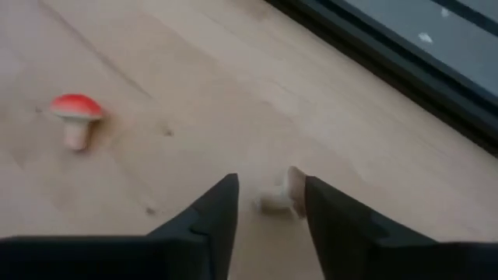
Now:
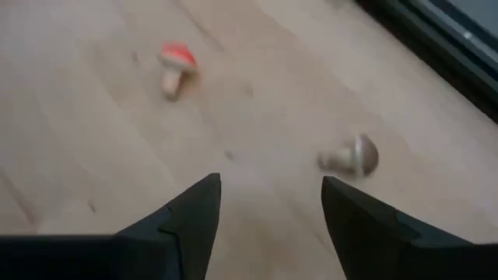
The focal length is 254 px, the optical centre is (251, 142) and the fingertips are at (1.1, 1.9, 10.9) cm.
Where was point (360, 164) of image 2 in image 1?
[292, 203]
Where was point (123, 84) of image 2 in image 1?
[24, 143]
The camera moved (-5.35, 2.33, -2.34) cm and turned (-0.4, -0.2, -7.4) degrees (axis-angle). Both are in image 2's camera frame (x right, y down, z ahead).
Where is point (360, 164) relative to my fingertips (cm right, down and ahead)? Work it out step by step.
Match in image 1: (292, 203)
Lens distortion: small
With the camera's turn undone = (292, 203) rotated by (0.4, 0.2, 7.4) degrees = (285, 206)
Parallax in x = 285 - 360 = -75 px
Pixels from centre = 285 - 251 = 34 px
Depth = (focal length * move right - pixels from centre * move ahead) / parallax = (254 * (-5.35) - 34 * (-2.34)) / (-75) = (-1358.9 - (-79.56)) / (-75) = -1279.34 / (-75) = 17.1 cm
Right of the camera: about 7.5 cm
Down from the camera: about 1.5 cm
Offset = (right, down, depth) - fingertips = (7.5, 1.5, 17.1) - (1.1, 1.9, 10.9) = (6.4, -0.4, 6.2) cm
Between the fingers? no
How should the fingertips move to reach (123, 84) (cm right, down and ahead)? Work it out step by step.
Match in image 1: (24, 143)
Lens distortion: small
With the camera's turn undone = (24, 143) rotated by (0.4, 0.2, 7.4) degrees = (27, 112)
Parallax in x = 27 - 123 = -96 px
Pixels from centre = 27 - 251 = -224 px
Depth = (focal length * move right - pixels from centre * move ahead) / parallax = (254 * (-5.35) - (-224) * (-2.34)) / (-96) = (-1358.9 - 524.16) / (-96) = -1883.06 / (-96) = 19.6 cm
Right of the camera = (x - centre x) * depth / focal length = (123 - 251) * 19.6 / 254 = -9.9 cm
Down from the camera = (y - centre y) * depth / focal length = (84 - 142) * 19.6 / 254 = -4.5 cm
Offset = (right, down, depth) - fingertips = (-9.9, -4.5, 19.6) - (1.1, 1.9, 10.9) = (-11.0, -6.4, 8.7) cm
Between the fingers? no
